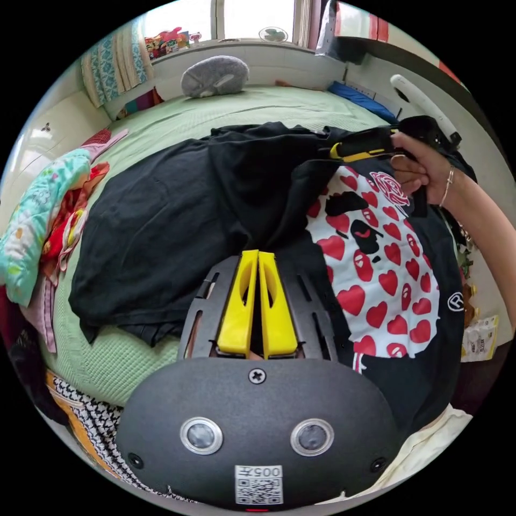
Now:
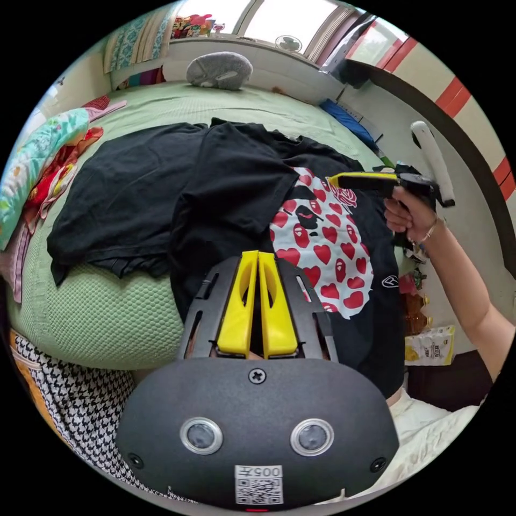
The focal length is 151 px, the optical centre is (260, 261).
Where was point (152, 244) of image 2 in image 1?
[179, 309]
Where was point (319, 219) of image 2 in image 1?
[378, 235]
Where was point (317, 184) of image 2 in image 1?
[364, 184]
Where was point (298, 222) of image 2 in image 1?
[357, 247]
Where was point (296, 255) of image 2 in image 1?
[360, 294]
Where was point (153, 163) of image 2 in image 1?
[162, 198]
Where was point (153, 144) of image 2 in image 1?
[159, 173]
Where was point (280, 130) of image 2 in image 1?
[302, 124]
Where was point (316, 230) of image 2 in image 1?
[379, 253]
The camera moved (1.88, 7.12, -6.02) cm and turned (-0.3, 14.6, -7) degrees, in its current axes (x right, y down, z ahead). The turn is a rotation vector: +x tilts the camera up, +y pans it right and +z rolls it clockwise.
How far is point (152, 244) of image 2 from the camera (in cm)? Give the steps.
Same point in image 1: (179, 309)
Lens distortion: too large to triangulate
Depth ≈ 19.8 cm
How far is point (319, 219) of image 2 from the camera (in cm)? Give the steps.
Same point in image 1: (378, 235)
Lens distortion: too large to triangulate
Depth ≈ 33.5 cm
